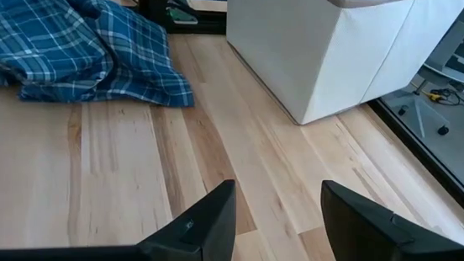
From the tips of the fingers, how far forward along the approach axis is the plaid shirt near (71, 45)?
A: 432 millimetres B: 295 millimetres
B
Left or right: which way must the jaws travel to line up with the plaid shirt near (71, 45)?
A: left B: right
A
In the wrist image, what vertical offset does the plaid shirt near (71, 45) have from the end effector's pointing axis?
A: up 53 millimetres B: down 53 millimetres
A
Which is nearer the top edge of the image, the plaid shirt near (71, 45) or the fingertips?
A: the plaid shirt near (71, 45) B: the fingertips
A
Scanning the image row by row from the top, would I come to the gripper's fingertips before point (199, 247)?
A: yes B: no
A
